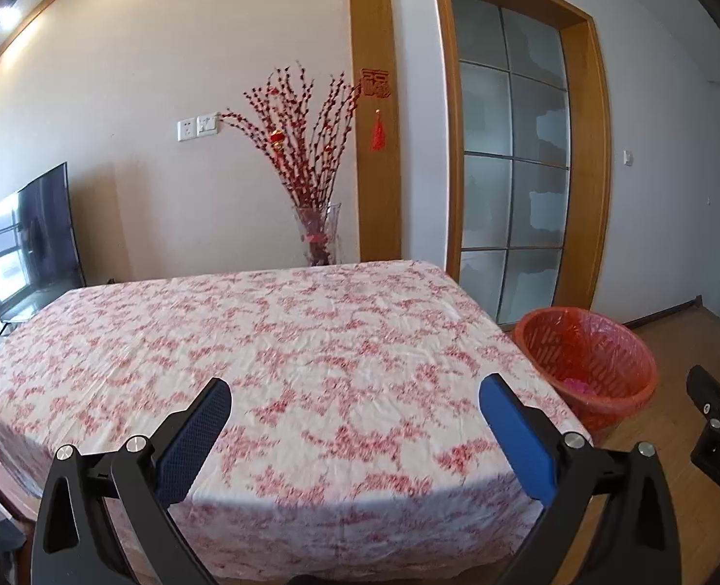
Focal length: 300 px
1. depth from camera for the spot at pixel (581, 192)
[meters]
That's 1.330 meters.
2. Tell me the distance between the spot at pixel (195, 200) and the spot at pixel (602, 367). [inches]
That's roughly 53.5 inches.
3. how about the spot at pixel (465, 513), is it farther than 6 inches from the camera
yep
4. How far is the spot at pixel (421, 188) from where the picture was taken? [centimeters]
Maybe 109.3 centimeters.
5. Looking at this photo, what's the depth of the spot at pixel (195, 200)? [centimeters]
About 100.3 centimeters from the camera.
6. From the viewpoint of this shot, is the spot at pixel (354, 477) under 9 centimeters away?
nope
